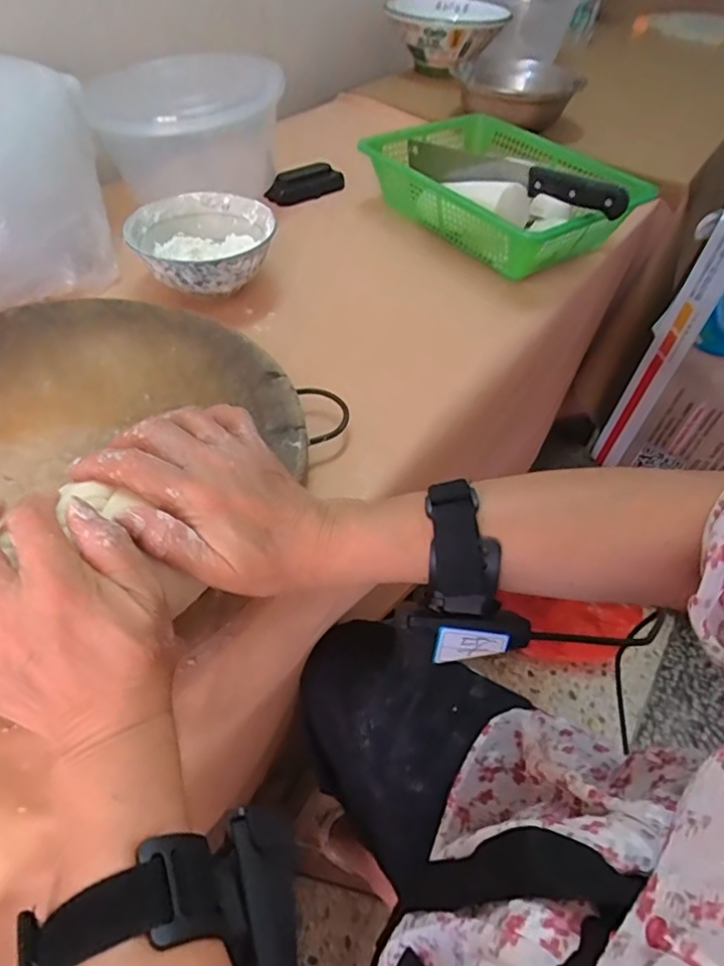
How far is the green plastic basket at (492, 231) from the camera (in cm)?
71.0
